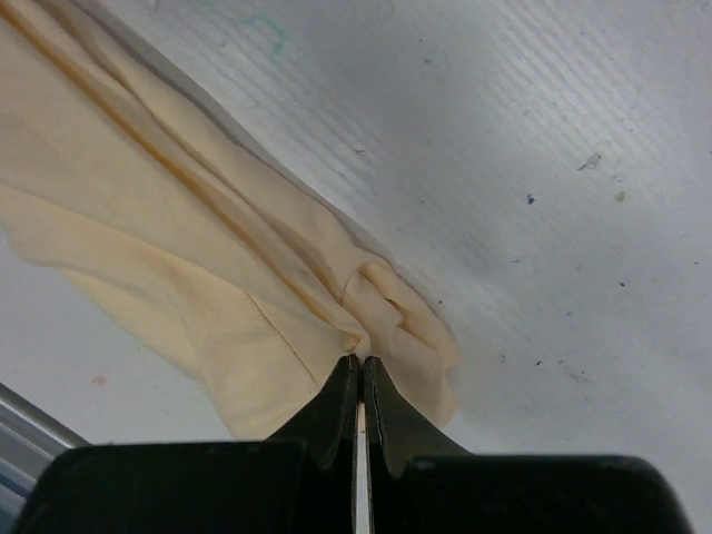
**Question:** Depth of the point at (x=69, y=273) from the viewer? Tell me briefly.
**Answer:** Looking through the camera, the point at (x=69, y=273) is about 183 millimetres away.

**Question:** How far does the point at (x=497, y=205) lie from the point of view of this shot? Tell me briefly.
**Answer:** The estimated depth of the point at (x=497, y=205) from the camera is 148 millimetres.

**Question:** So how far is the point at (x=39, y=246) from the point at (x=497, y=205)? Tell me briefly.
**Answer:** Taking depth into account, the point at (x=39, y=246) and the point at (x=497, y=205) are 181 millimetres apart.

